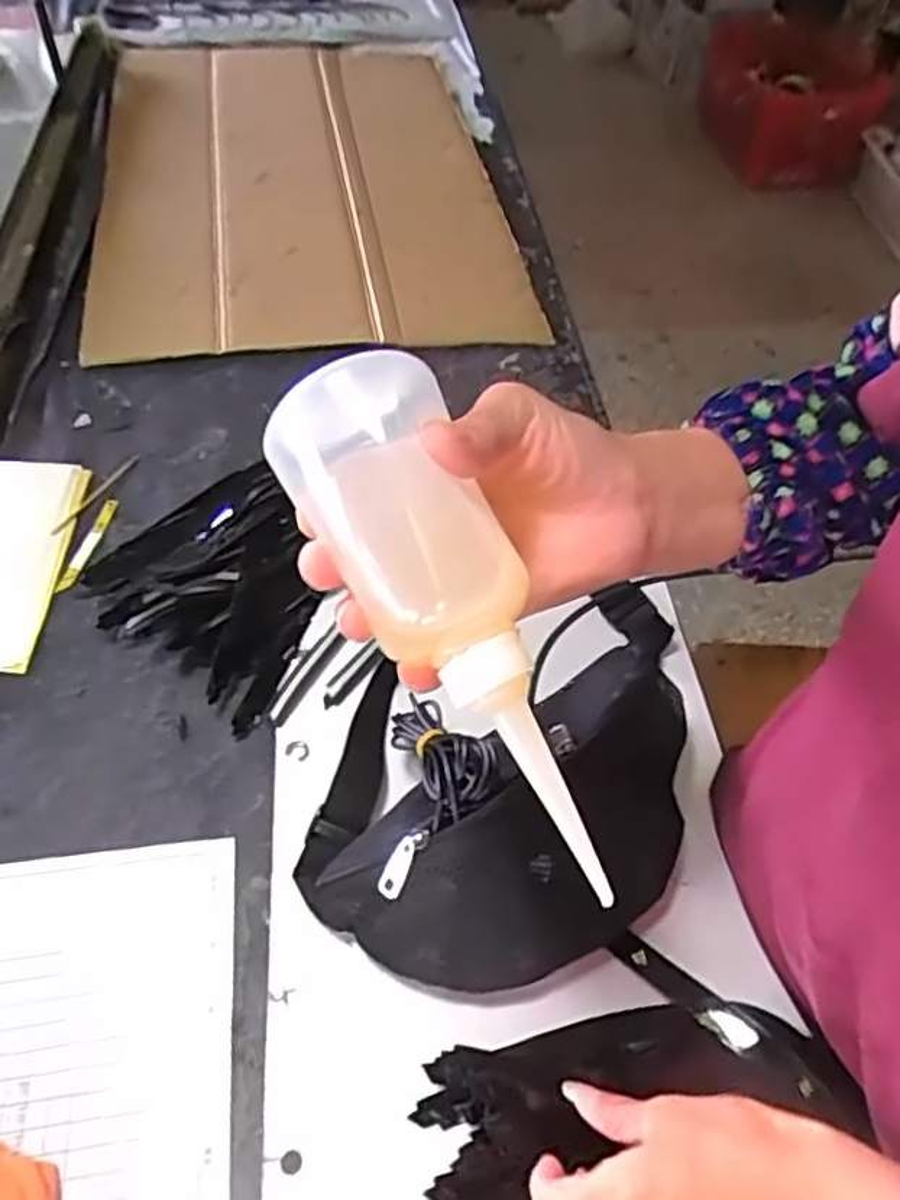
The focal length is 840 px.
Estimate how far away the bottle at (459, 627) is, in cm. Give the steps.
Opposite edges: (331, 362), (606, 908)
Real size ≈ 19.9 cm
Size in the image = √((606 − 331)² + (908 − 362)²) = 611 px
Depth = focal length × real size ÷ size in the image = 840 × 19.9 ÷ 611 = 27.4 cm
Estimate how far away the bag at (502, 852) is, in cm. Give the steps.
Opposite edges: (313, 912), (651, 602)
Real size ≈ 27.8 cm
Size in the image = √((651 − 313)² + (912 − 602)²) = 459 px
Depth = focal length × real size ÷ size in the image = 840 × 27.8 ÷ 459 = 50.9 cm
